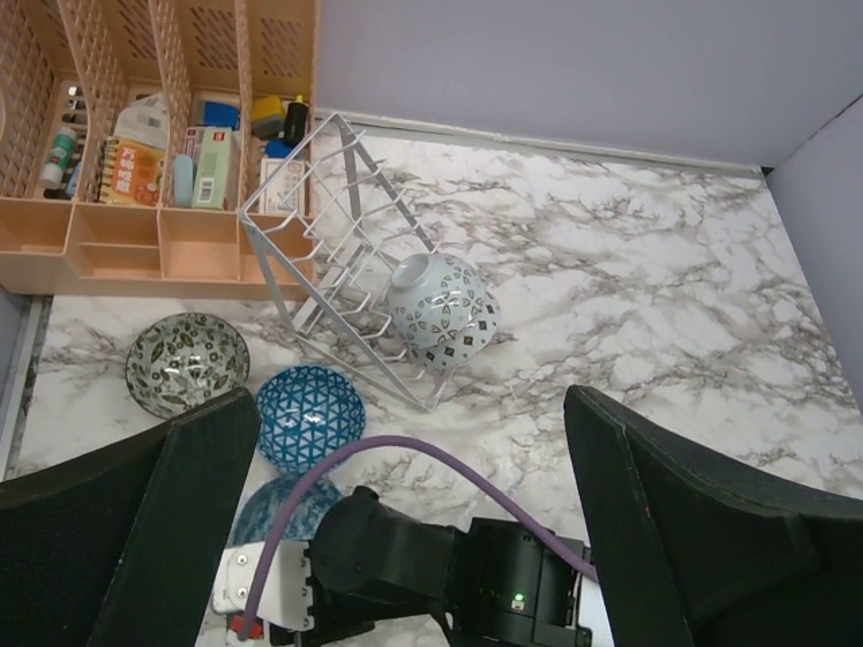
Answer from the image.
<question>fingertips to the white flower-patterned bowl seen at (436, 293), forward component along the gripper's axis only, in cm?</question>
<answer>28.3</answer>
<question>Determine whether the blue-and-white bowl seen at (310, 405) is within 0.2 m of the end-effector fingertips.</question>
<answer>Nope</answer>
